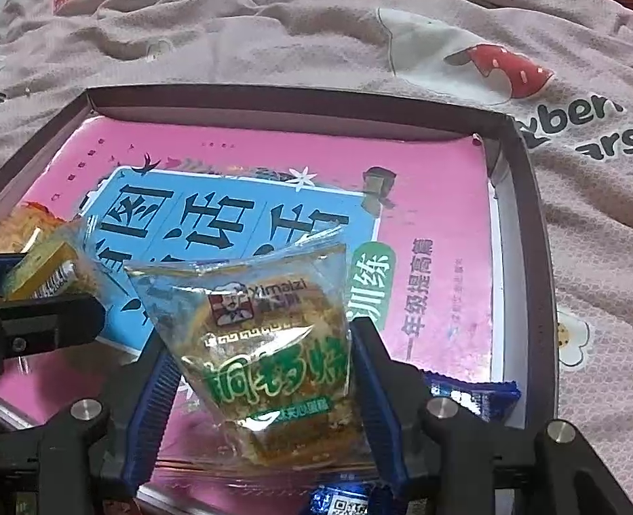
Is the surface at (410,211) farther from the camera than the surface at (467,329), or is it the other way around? The surface at (410,211)
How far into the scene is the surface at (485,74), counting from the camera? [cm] 26.4 cm
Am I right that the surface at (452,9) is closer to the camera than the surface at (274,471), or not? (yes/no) No
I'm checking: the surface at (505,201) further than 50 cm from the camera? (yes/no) No
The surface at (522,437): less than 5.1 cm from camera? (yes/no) No
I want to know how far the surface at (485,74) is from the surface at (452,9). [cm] 11.9 cm
